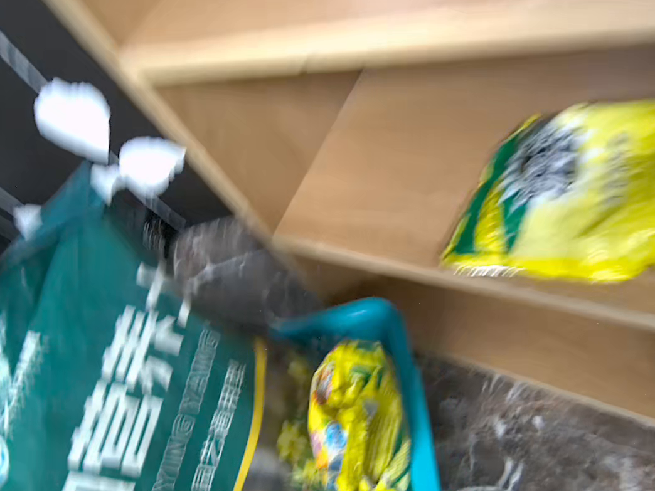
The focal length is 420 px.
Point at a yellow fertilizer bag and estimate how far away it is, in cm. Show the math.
Pixel: (617, 187)
Endpoints: (612, 103), (612, 281)
Size in pixels = 281 - 103 = 178 px
Real size ~ 9.4 cm
Depth = focal length * real size / size in pixels = 420 * 9.4 / 178 = 22.2 cm
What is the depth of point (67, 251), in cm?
20.3
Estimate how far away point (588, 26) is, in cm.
10.4
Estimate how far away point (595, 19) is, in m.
0.103
